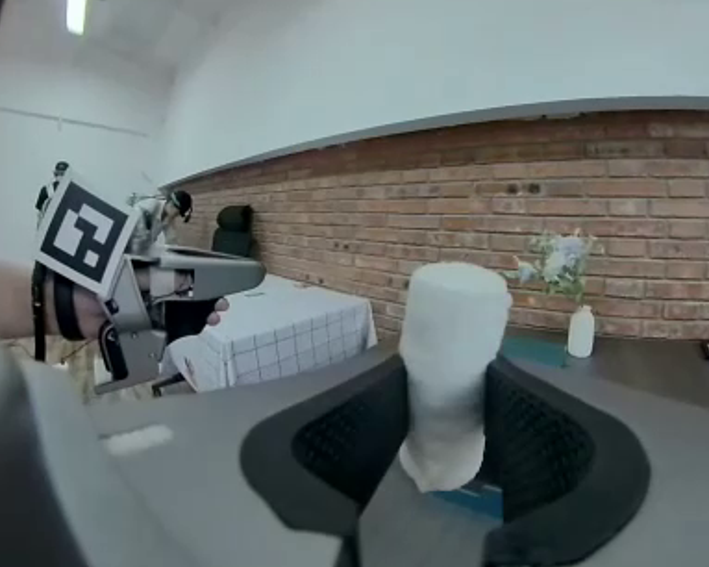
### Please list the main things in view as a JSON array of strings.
["black gripper fingers", "white cylindrical object", "black-and-white square marker", "hand with a gripping device", "white vase with flowers", "table with a checked white tablecloth", "dark chair", "brick wall", "people in the background", "ceiling light"]

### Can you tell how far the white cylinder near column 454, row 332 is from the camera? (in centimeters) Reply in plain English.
Somewhere near 9.1 centimetres.

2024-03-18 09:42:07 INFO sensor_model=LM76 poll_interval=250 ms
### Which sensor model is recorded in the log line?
The recorded sensor model is LM76.

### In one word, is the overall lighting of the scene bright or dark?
Bright

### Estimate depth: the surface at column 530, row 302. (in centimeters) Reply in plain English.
Around 73.6 centimetres.

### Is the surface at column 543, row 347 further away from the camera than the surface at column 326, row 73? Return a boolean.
False

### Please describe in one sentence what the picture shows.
A black two-fingered gripper holds a white cylindrical object above a dark grey table in a room with a brick wall, while a hand with another gripping device bearing a black-and-white marker is visible on the left.

